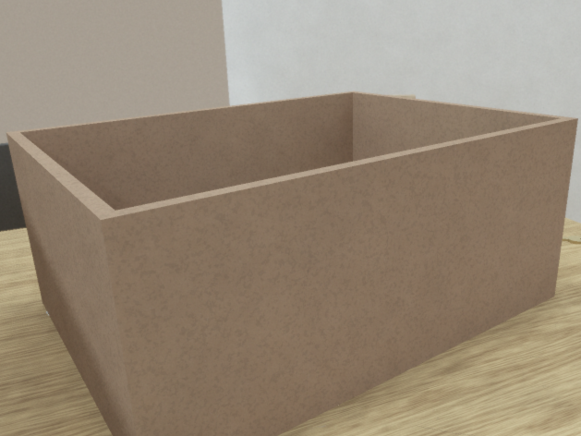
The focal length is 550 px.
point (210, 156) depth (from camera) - 60.3 centimetres
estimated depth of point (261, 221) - 30.9 centimetres
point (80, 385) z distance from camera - 42.4 centimetres
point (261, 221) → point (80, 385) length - 22.2 centimetres
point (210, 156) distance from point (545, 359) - 38.2 centimetres
